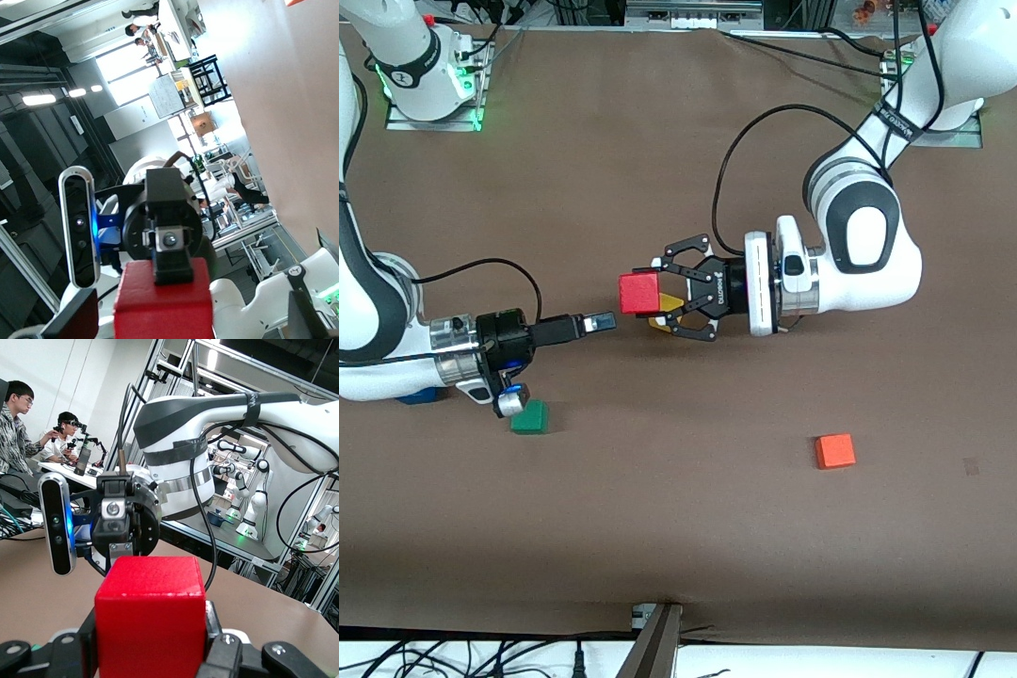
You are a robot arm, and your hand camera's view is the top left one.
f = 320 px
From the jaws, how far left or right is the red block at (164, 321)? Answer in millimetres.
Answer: 10 mm to the left
